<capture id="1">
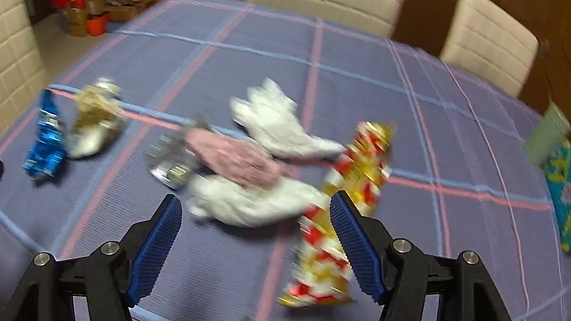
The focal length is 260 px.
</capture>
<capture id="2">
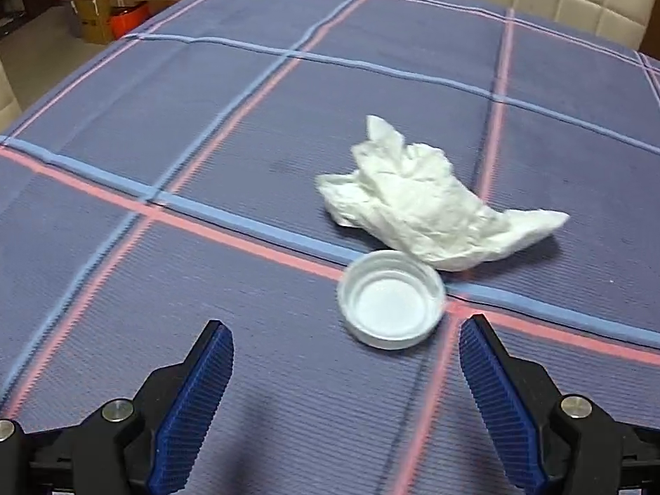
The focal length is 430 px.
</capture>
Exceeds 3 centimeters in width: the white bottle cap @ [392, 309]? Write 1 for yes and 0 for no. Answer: 1
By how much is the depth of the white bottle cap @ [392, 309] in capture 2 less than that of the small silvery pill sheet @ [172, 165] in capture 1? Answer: 3.6 centimeters
